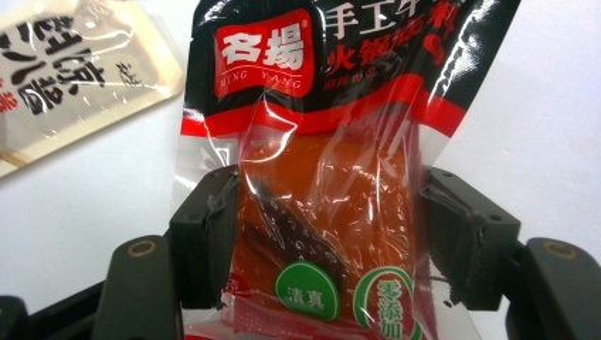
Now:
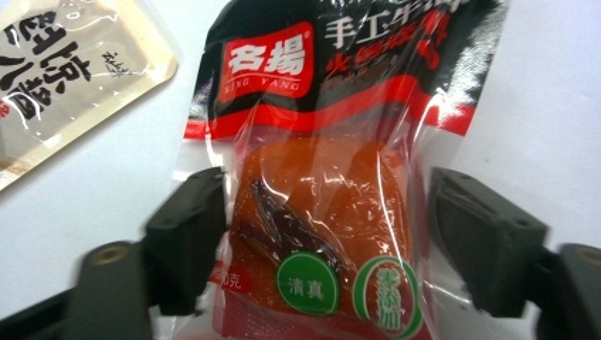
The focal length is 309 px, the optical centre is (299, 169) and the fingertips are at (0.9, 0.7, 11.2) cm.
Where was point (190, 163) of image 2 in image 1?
[191, 162]
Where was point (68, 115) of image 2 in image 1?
[76, 116]
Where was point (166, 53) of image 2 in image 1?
[176, 71]
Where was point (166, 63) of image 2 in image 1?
[176, 80]
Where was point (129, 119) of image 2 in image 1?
[134, 126]
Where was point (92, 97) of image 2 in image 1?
[103, 102]
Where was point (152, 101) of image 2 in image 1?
[158, 112]
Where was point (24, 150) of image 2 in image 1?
[26, 143]
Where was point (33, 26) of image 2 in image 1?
[48, 28]
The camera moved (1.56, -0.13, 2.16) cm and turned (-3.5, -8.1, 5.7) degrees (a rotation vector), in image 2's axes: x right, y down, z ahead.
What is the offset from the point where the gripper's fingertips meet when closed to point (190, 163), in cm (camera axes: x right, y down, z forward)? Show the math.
In image 1: (191, 162)
Lens distortion: small
With the camera's turn undone = (191, 162) rotated by (3.5, 8.1, -5.7) degrees = (237, 152)
Parallax in x = 237 - 190 = 47 px
Pixels from centre = 237 - 299 = -62 px
Depth = (focal length * move right - pixels from centre * move ahead) / parallax = (309 * 1.56 - (-62) * 2.16) / 47 = (482.04 - (-133.92)) / 47 = 615.96 / 47 = 13.1 cm
Right of the camera = (x - centre x) * depth / focal length = (190 - 299) * 13.1 / 309 = -4.6 cm
Down from the camera = (y - centre y) * depth / focal length = (163 - 169) * 13.1 / 309 = -0.3 cm
Offset = (right, down, depth) - fingertips = (-4.6, -0.3, 13.1) - (0.9, 0.7, 11.2) = (-5.5, -1.0, 1.9) cm
Is that point where the fingertips would close? no
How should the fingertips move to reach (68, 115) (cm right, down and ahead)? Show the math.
In image 1: (76, 116)
Lens distortion: small
With the camera's turn undone = (76, 116) rotated by (3.5, 8.1, -5.7) degrees = (130, 121)
Parallax in x = 130 - 68 = 62 px
Pixels from centre = 130 - 299 = -169 px
Depth = (focal length * move right - pixels from centre * move ahead) / parallax = (309 * 1.56 - (-169) * 2.16) / 62 = (482.04 - (-365.04)) / 62 = 847.08 / 62 = 13.7 cm
Right of the camera ~ -10.4 cm
Down from the camera ~ -2.4 cm
Offset = (right, down, depth) - fingertips = (-10.4, -2.4, 13.7) - (0.9, 0.7, 11.2) = (-11.3, -3.1, 2.5) cm
Is that point where the fingertips would close? no
